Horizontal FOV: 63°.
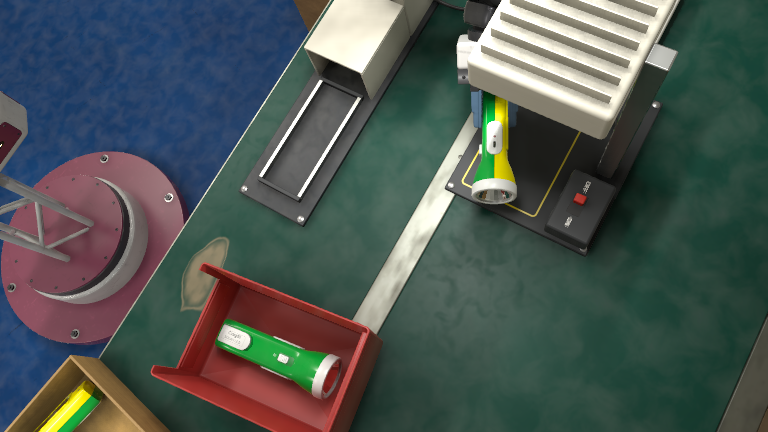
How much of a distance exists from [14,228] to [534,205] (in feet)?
4.389

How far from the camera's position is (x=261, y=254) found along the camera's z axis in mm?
915

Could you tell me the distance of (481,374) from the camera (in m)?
0.816

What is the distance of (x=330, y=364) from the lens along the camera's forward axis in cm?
79.4

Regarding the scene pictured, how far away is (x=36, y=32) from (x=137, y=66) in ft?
1.371

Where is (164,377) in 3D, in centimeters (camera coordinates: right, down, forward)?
(-26.8, 19.7, 76.1)

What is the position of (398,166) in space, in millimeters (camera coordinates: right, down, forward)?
(21, -73, 921)

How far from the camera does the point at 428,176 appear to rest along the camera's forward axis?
90.9 centimetres

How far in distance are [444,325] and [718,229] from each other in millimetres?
382

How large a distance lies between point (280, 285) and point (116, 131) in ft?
4.178

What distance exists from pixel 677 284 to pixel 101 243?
138.7 centimetres

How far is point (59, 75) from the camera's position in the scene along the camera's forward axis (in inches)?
79.29

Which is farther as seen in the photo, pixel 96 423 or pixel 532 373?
pixel 96 423

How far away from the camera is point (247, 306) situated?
890mm

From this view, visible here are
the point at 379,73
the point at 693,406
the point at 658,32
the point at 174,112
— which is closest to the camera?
the point at 658,32

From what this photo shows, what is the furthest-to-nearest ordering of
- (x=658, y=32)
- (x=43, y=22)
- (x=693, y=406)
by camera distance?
(x=43, y=22) > (x=693, y=406) > (x=658, y=32)

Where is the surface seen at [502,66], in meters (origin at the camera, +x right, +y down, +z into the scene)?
(0.114, -0.143, 0.598)

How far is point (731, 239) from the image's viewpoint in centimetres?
81.6

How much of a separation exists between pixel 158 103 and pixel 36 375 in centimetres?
85.4

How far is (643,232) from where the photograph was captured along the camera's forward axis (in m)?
0.836

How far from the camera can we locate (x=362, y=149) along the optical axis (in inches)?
36.93

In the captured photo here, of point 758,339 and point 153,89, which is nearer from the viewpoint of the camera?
point 758,339

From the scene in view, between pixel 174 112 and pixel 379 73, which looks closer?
pixel 379 73
